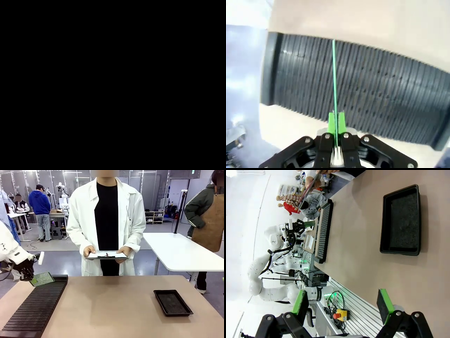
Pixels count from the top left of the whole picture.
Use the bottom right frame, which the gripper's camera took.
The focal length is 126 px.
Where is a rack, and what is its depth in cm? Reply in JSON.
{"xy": [323, 229], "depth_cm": 96.6}
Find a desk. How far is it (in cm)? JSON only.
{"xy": [362, 258], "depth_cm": 50.7}
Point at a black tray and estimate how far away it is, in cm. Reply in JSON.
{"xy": [401, 219], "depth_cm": 32.2}
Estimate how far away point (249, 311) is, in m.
3.358
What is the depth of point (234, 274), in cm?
406.0
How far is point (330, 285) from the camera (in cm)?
111.9
